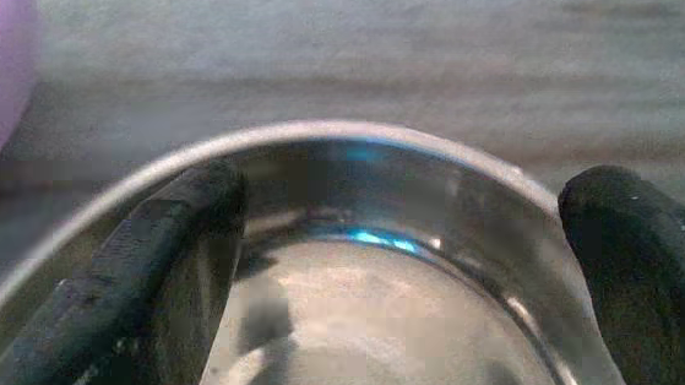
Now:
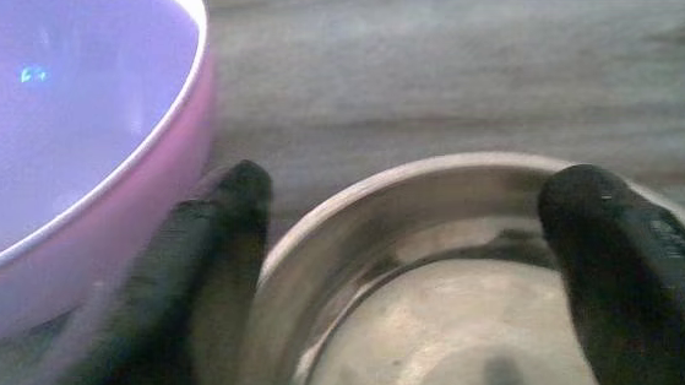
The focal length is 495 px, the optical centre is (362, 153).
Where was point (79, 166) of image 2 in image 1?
out of view
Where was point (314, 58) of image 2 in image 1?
[199, 6]
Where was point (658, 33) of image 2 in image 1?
[579, 2]
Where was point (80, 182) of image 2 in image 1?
out of view
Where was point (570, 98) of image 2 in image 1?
[476, 65]
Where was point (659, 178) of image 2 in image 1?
[559, 155]
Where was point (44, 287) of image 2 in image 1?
out of view
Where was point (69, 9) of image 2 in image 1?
out of view
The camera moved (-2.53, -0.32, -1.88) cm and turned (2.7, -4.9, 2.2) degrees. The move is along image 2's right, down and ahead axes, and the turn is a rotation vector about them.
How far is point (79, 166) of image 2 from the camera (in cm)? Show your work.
Match in image 1: out of view, so can't triangulate
Depth by eye ≈ 16.7 cm
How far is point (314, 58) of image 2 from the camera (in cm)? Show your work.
Match in image 1: (199, 6)
Lens distortion: small
Without the rotation = (199, 6) rotated by (-2.7, 4.9, -2.2) degrees = (242, 40)
Disparity in x = 242 − 314 = -72 px
Pixels from centre = 242 − 362 = -120 px
Depth = (focal length × move right − pixels from centre × move ahead) ÷ disparity = (495 × (-2.53) − (-120) × (-1.88)) ÷ (-72) = (-1252.35 − 225.6) ÷ (-72) = -1477.95 ÷ (-72) = 20.5 cm
